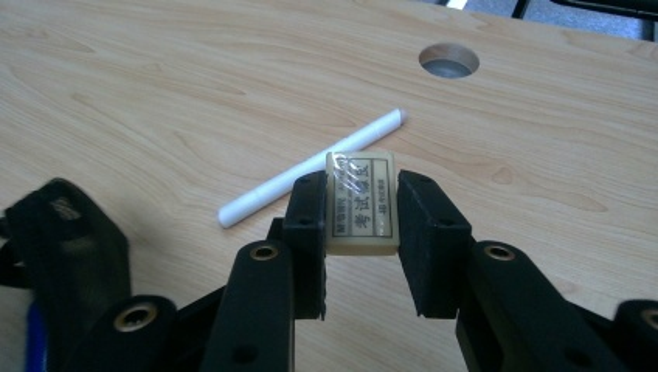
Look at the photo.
<question>Need depth of the spot at (469,191) from the camera.</question>
<answer>0.210 m.</answer>
<question>Need depth of the spot at (447,56) from the camera.</question>
<answer>0.306 m.</answer>
<question>Need depth of the spot at (373,179) from the camera.</question>
<answer>0.095 m.</answer>
<question>Need depth of the spot at (627,154) from the camera.</question>
<answer>0.218 m.</answer>
<question>Need depth of the spot at (612,79) from the camera.</question>
<answer>0.260 m.</answer>
